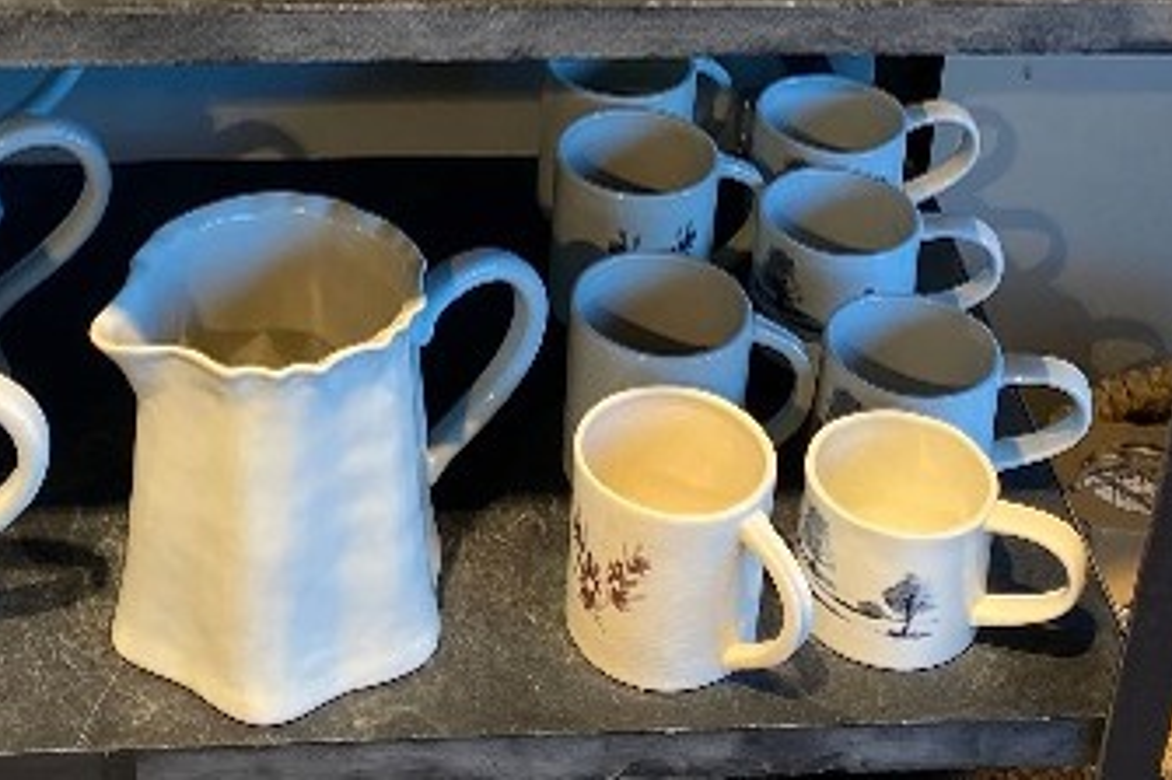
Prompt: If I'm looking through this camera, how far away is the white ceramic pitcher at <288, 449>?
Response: 145.7 cm

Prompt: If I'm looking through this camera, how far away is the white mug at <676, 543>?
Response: 147.6 cm

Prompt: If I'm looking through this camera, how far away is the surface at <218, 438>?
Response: 145.7 cm

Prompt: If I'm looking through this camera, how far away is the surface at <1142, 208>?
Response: 205.7 cm

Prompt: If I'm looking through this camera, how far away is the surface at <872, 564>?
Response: 150.5 cm

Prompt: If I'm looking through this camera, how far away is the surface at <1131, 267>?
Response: 208.2 cm

